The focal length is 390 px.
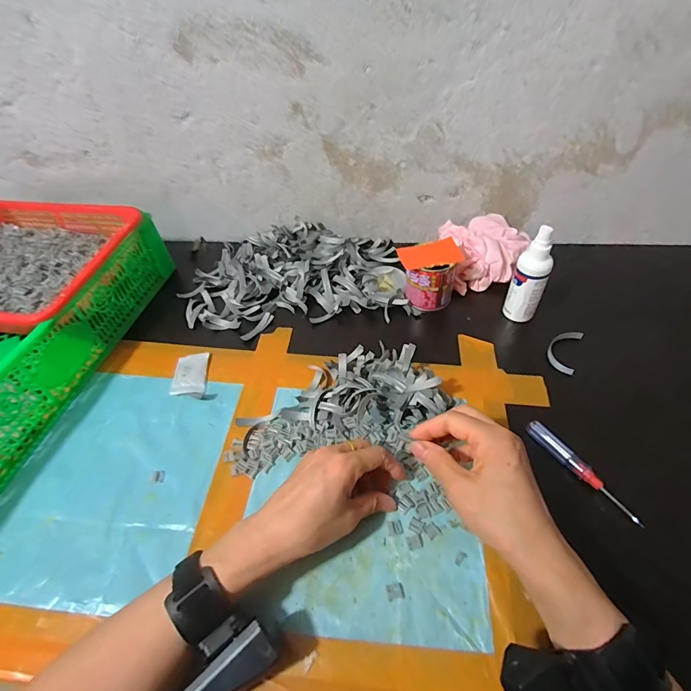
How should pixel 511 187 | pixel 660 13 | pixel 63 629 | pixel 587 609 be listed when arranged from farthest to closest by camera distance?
1. pixel 511 187
2. pixel 660 13
3. pixel 63 629
4. pixel 587 609

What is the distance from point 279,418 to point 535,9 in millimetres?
533

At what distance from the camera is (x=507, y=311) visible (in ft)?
1.715

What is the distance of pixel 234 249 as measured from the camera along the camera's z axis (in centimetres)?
66.7

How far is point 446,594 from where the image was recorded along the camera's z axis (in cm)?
32.1

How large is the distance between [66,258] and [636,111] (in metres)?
0.793

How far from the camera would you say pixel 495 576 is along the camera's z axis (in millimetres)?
327

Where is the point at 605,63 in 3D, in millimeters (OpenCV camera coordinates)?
(304, -330, 456)

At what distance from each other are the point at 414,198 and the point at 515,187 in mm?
146

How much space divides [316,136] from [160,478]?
0.483m

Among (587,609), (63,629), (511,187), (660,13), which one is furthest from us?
(511,187)

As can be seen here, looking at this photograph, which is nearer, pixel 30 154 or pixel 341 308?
pixel 341 308

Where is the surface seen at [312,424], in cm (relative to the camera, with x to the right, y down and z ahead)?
(-3.6, 8.6, 42.9)

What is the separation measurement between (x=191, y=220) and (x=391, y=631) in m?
0.659

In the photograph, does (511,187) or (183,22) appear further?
(511,187)

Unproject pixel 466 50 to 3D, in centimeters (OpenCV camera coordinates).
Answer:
(14.4, -34.9, 46.3)

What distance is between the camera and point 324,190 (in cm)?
61.2

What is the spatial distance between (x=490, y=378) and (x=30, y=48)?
0.733 m

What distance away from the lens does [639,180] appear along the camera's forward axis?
0.547 m

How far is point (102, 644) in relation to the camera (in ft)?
0.874

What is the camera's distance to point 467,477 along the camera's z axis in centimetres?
29.2

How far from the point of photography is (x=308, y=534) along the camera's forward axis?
0.983ft

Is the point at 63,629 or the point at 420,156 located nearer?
the point at 63,629
